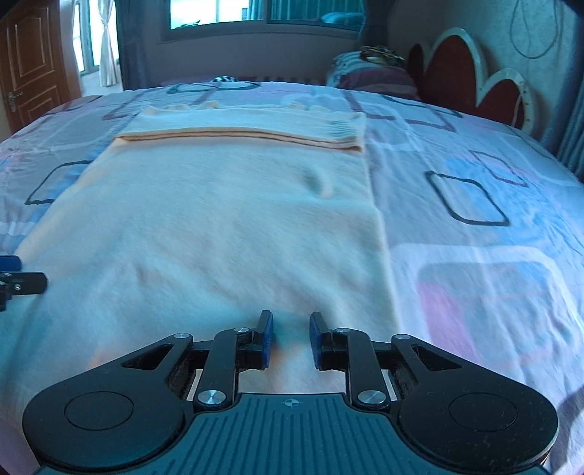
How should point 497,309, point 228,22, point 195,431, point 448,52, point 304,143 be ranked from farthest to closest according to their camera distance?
point 228,22, point 448,52, point 304,143, point 497,309, point 195,431

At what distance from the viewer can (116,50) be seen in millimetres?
2520

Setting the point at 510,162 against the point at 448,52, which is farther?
the point at 448,52

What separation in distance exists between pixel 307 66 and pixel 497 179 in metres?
1.966

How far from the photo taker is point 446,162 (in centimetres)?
36.5

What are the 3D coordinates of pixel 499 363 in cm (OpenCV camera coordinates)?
(15.4, 8.2, 14.6)

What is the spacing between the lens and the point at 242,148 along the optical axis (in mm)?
325

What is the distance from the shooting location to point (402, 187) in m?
0.296

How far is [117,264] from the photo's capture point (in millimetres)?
181

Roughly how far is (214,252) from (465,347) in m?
0.199

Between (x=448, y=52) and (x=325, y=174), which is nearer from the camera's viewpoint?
(x=325, y=174)

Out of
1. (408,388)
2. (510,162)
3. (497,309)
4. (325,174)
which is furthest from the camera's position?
(510,162)

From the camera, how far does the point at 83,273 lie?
0.172m

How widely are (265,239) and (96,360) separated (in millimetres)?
152

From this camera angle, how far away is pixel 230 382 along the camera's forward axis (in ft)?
0.206

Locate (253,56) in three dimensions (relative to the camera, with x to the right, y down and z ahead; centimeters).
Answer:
(-30.2, -153.4, 171.1)

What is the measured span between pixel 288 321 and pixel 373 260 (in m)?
0.083

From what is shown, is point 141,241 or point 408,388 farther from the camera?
point 141,241

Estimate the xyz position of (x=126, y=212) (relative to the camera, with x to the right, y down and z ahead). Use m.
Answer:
(-0.159, -0.039, 0.227)

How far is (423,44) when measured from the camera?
4.427 ft

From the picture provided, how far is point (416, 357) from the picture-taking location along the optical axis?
0.072 metres

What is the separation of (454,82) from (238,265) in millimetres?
1639

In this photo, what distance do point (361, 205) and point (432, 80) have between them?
1729 millimetres
